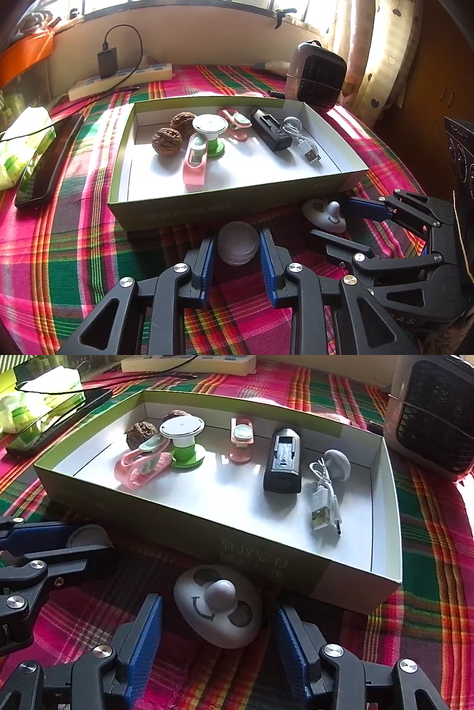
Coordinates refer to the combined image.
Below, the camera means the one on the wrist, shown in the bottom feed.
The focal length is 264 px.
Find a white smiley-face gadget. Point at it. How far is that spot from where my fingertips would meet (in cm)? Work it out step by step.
Where the fingertips would meet: at (217, 606), depth ≈ 12.9 cm
White smiley-face gadget: at (219, 606), depth ≈ 10.9 cm
Forward = object depth - fingertip depth = 10.9 - 12.9 = -2.0 cm
Right of the fingertips ≈ 0.1 cm
Down from the fingertips ≈ -0.6 cm
Total distance = √(forward² + right² + down²) = √((-2.0)² + 0.1² + (-0.6)²) = 2.1 cm
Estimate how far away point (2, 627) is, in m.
0.064
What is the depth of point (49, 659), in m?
0.110
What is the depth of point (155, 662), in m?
0.113
